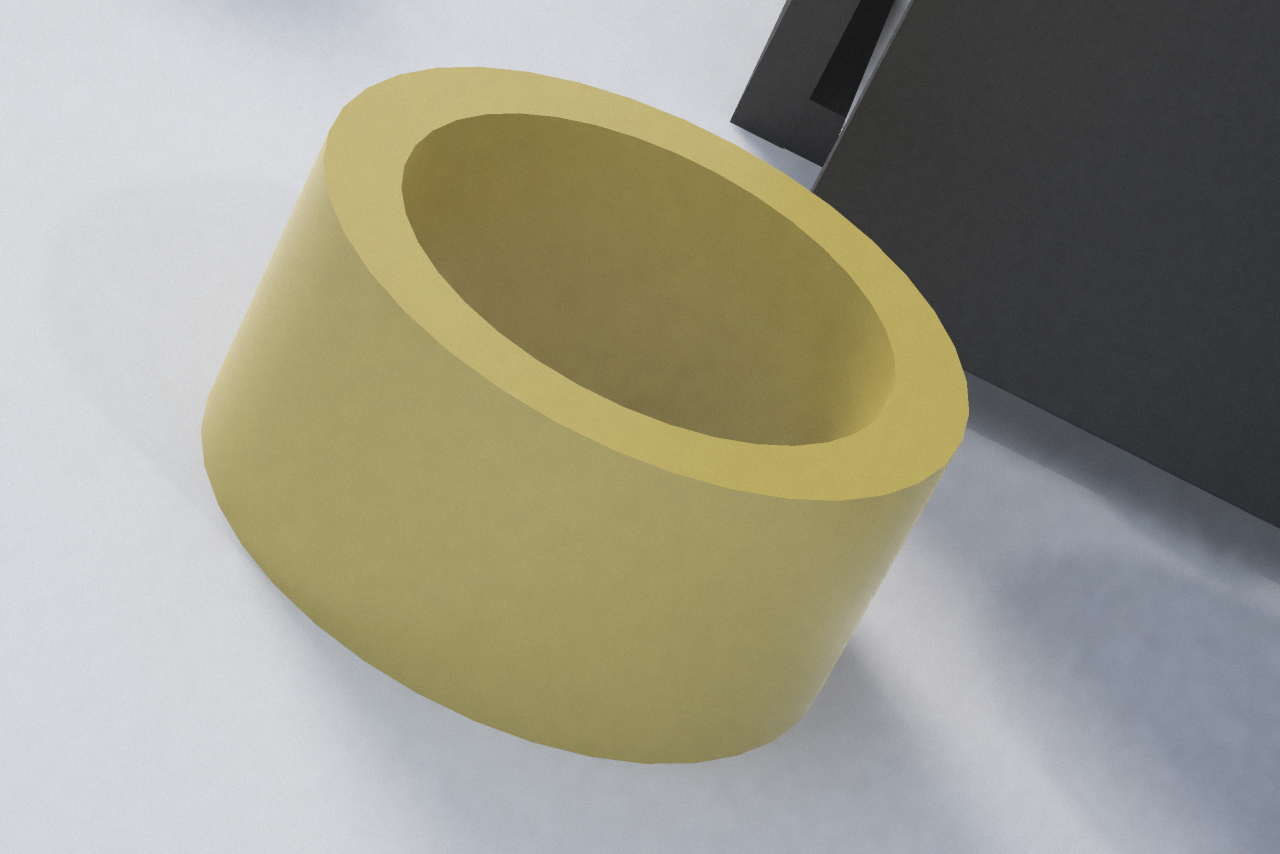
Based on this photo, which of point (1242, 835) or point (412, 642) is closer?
point (412, 642)

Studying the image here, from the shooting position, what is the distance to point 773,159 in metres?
0.774

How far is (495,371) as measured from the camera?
1.904ft

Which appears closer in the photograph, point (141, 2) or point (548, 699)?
point (548, 699)

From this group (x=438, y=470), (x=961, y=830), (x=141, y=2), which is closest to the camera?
(x=438, y=470)

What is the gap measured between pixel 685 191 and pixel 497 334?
7.5 centimetres

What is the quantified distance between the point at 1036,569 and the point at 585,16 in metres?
0.151

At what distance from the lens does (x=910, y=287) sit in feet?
2.129

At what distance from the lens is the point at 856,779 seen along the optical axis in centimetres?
62.8

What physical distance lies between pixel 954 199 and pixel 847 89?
3.46 inches

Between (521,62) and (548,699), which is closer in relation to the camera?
(548,699)

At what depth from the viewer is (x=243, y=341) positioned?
2.036 feet

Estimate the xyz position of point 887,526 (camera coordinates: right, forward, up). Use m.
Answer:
(0.034, 0.605, -0.014)

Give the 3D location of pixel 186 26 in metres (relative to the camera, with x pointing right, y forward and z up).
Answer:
(-0.075, 0.724, 0.066)

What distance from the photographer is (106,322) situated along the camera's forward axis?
2.107 feet

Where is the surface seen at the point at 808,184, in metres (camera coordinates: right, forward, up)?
(0.030, 0.772, 0.043)

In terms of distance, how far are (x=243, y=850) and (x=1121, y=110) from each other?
0.685 ft

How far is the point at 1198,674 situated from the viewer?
0.692 meters

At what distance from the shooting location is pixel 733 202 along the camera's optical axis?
25.72 inches

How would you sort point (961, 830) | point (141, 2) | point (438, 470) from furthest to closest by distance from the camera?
point (141, 2), point (961, 830), point (438, 470)

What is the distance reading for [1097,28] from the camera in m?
0.683
